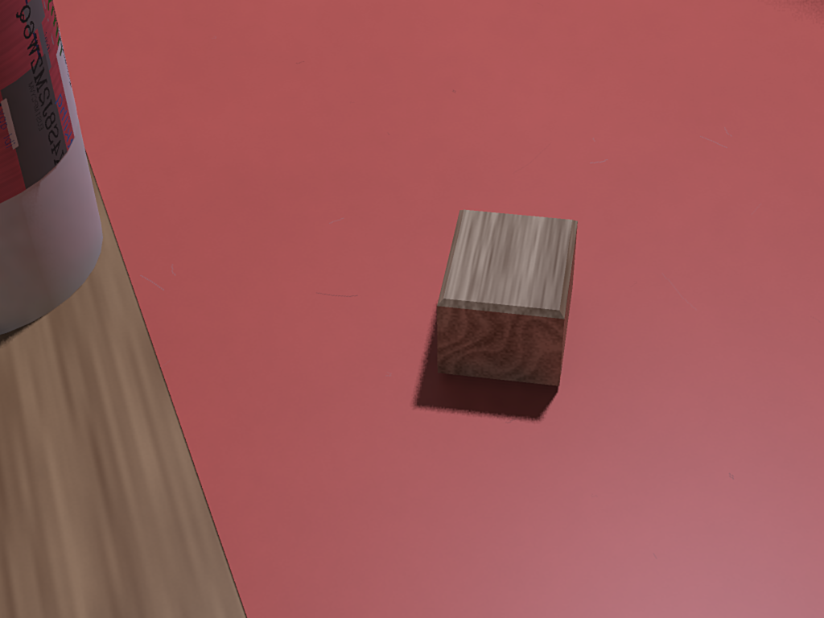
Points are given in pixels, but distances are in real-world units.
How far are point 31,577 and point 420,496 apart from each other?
0.293ft

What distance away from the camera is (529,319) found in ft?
1.10

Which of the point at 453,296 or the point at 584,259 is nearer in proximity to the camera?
the point at 453,296

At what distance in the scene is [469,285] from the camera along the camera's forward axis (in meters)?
0.34

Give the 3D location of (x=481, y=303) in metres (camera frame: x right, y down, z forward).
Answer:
(0.017, -0.001, 0.335)

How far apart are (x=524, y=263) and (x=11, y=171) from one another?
12.8 cm

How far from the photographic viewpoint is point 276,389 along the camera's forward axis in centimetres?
35.1

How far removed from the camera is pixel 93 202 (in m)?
0.39

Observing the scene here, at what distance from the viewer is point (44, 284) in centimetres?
36.9

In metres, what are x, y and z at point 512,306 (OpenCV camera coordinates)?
(0.024, -0.001, 0.334)

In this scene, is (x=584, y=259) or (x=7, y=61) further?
(x=584, y=259)

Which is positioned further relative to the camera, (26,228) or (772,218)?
(772,218)

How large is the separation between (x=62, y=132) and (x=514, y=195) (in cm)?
13.1

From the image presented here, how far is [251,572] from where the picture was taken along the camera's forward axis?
1.014ft

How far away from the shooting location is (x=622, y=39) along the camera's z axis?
18.49 inches

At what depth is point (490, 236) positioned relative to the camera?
35.4 cm

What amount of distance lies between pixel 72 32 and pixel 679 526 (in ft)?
0.92
